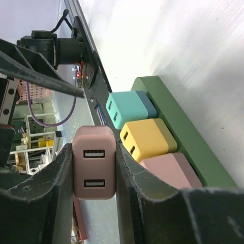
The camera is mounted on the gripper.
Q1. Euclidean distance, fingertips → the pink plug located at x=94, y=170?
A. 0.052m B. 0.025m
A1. B

